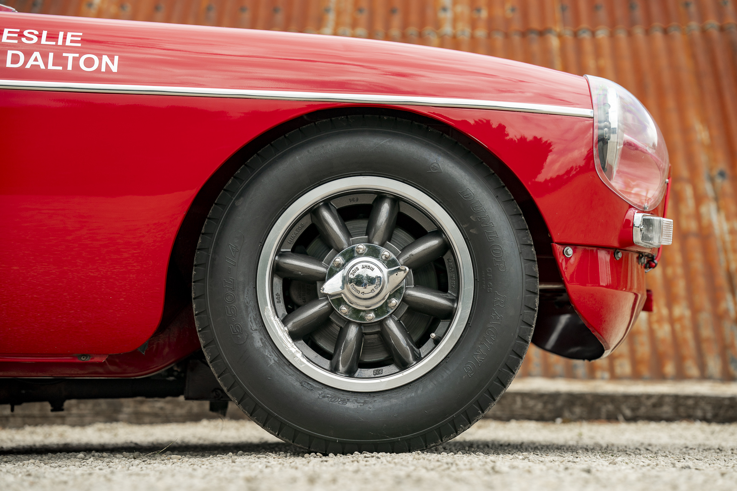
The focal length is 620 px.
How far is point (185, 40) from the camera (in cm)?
113.5
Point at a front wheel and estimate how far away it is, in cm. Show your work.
Pixel: (366, 287)
Edges: (192, 287), (534, 284)
Size in pixels = √((534 − 192)² + (287 − 284)²) = 342 px
Actual size ≈ 61.1 cm
Distance = focal length × actual size / size in pixels = 620 × 61.1 / 342 = 110.8 cm
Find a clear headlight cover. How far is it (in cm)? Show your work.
Pixel: (628, 145)
Edges: (599, 76), (651, 209)
Size in pixels = √((651 − 599)² + (209 − 76)²) = 143 px
Actual size ≈ 26.9 cm
Distance = focal length × actual size / size in pixels = 620 × 26.9 / 143 = 116.6 cm
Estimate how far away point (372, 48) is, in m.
1.165
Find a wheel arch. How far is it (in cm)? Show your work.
Pixel: (268, 135)
Edges: (183, 221), (516, 177)
Size in pixels = √((516 − 183)² + (221 − 177)²) = 336 px
Actual size ≈ 64.8 cm
Distance = focal length × actual size / size in pixels = 620 × 64.8 / 336 = 119.6 cm
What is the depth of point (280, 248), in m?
1.119
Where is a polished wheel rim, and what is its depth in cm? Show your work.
Pixel: (366, 284)
Edges: (256, 285), (471, 281)
Size in pixels = √((471 − 256)² + (285 − 281)²) = 215 px
Actual size ≈ 39.0 cm
Distance = focal length × actual size / size in pixels = 620 × 39.0 / 215 = 112.5 cm
